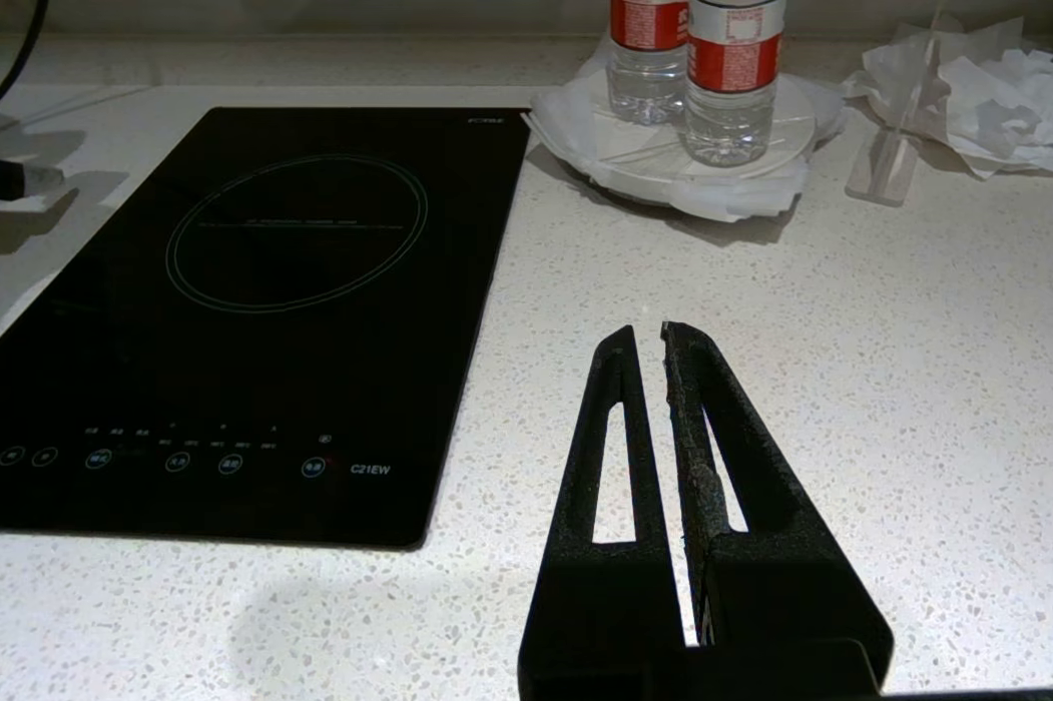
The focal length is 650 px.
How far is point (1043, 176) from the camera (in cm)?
51.3
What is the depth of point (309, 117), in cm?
58.6
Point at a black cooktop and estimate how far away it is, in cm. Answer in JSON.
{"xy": [212, 394], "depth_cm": 37.9}
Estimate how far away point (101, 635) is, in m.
0.29
